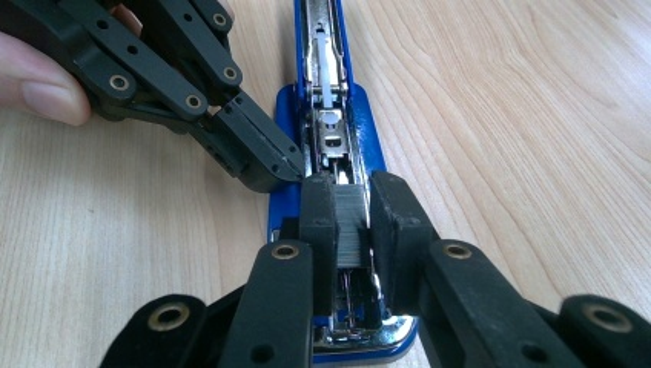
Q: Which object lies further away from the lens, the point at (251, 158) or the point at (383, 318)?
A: the point at (251, 158)
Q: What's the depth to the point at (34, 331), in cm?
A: 12.5 cm
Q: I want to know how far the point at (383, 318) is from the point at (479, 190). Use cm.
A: 9.7 cm
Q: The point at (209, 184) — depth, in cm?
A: 16.0 cm
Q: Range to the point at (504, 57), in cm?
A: 21.7 cm
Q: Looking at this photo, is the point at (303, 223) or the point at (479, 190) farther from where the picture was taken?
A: the point at (479, 190)
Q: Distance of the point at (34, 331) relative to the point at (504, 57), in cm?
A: 28.2 cm
